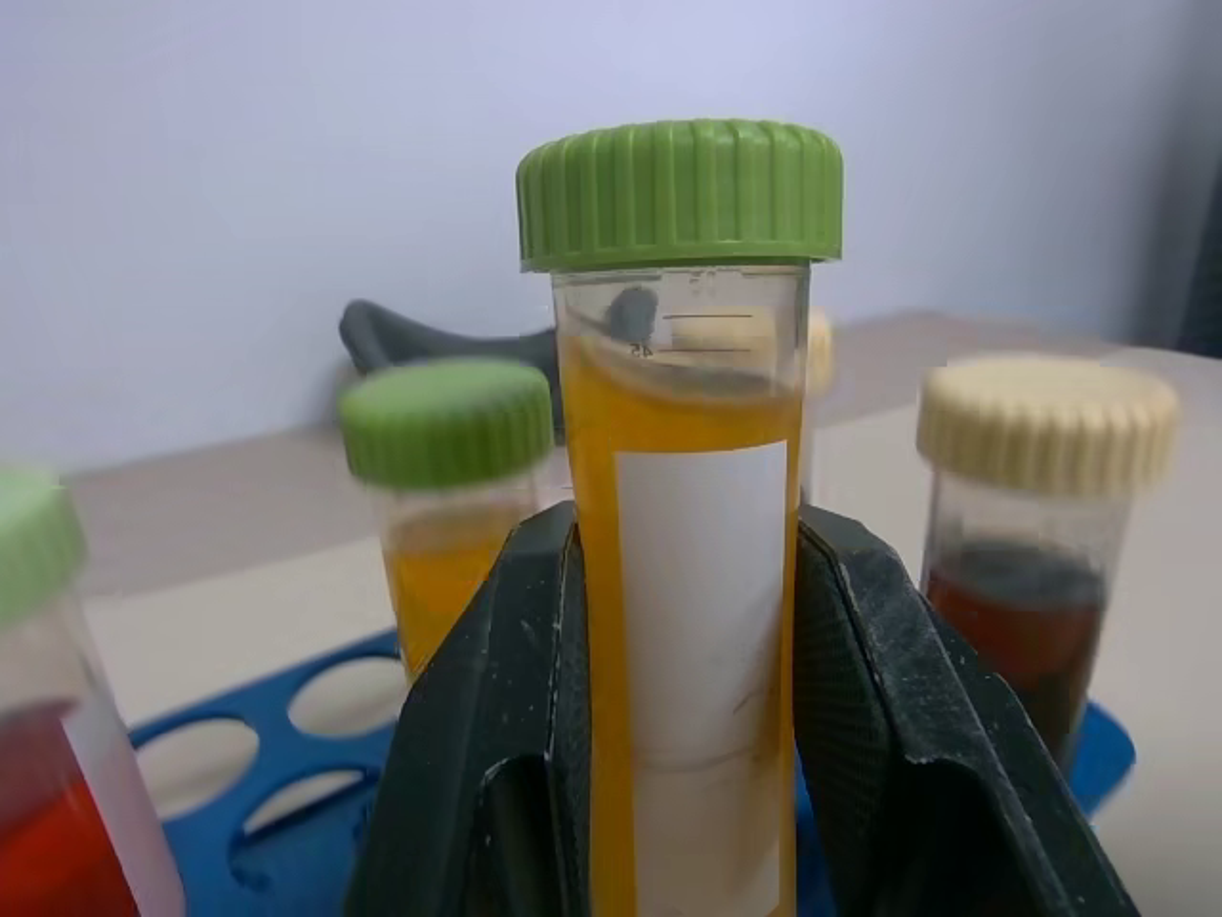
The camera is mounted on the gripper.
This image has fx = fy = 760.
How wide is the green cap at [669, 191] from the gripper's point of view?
The width of the green cap at [669, 191] is 0.5 inches.
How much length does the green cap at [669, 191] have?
Based on the photo, the length of the green cap at [669, 191] is estimated at 1.3 inches.
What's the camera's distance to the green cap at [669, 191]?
From where the picture was taken, the green cap at [669, 191] is about 2.7 inches away.
